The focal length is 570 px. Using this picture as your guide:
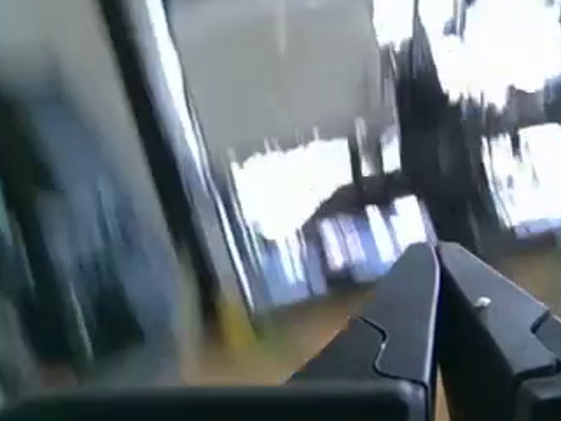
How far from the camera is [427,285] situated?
0.275 ft

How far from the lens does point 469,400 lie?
77 millimetres

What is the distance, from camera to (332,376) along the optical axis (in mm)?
61

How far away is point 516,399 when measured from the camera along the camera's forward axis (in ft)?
0.19

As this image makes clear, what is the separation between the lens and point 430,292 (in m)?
0.08

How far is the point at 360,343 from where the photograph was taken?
0.223 feet

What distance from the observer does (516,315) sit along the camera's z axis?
0.07 meters

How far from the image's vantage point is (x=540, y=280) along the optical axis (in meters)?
0.66

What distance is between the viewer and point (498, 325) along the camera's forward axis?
6.9 centimetres
